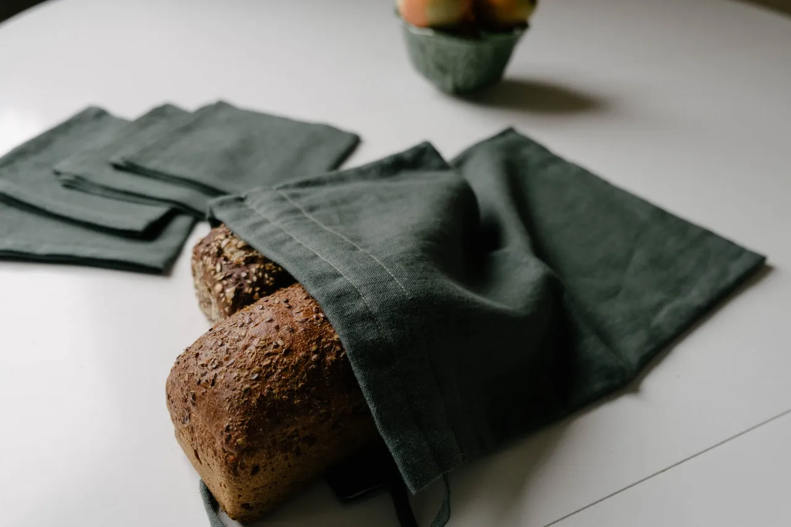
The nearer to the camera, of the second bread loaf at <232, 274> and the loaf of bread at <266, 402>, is the loaf of bread.
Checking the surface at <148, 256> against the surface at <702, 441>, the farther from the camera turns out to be the surface at <148, 256>.
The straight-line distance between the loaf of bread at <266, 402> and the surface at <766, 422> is 14 inches.
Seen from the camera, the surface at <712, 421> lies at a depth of 28 inches.
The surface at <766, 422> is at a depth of 28 inches.
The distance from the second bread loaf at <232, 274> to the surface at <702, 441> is 14 inches.
